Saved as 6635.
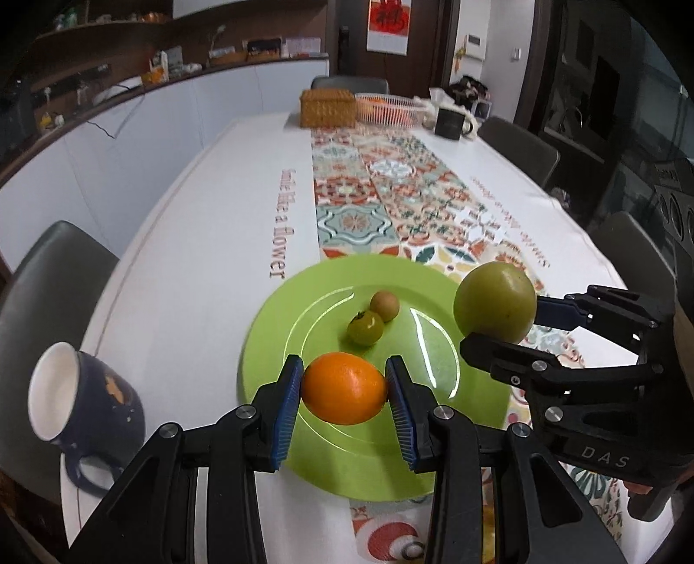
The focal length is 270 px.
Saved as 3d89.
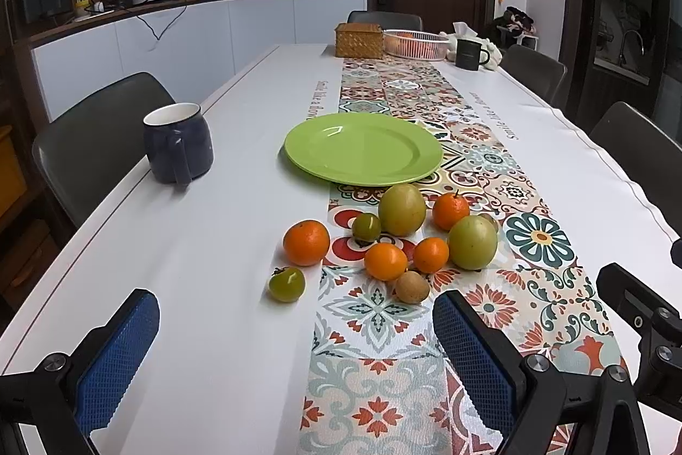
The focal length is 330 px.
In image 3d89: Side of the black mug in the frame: left.
